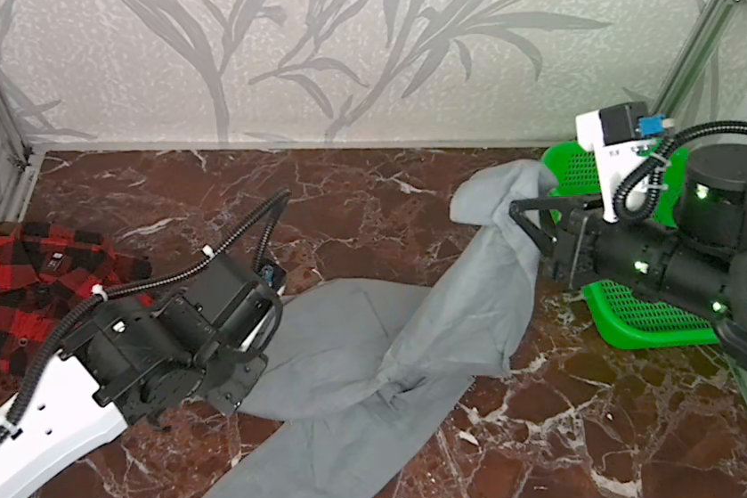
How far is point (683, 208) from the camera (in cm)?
45.6
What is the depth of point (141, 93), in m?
1.20
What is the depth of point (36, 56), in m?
1.13
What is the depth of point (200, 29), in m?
1.09
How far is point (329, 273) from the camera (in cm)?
107.3
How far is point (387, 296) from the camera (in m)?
0.96
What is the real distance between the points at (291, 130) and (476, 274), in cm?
65.8
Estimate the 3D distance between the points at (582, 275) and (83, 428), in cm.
39.7
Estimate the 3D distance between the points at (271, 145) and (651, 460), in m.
0.80
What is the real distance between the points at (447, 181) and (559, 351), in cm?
36.4
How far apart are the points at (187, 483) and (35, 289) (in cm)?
35.3
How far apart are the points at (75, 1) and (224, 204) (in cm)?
41.3
